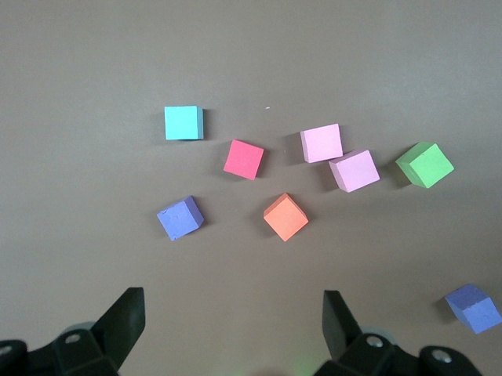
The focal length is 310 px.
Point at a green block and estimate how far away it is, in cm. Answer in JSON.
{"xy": [424, 164], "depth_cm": 54.8}
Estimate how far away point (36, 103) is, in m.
0.60
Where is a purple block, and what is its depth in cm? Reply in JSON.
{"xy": [180, 218], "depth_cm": 58.0}
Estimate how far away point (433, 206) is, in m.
0.62
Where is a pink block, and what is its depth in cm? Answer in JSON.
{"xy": [354, 170], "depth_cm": 55.4}
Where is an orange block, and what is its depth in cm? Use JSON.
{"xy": [285, 217], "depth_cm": 57.3}
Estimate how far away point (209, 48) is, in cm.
58.0
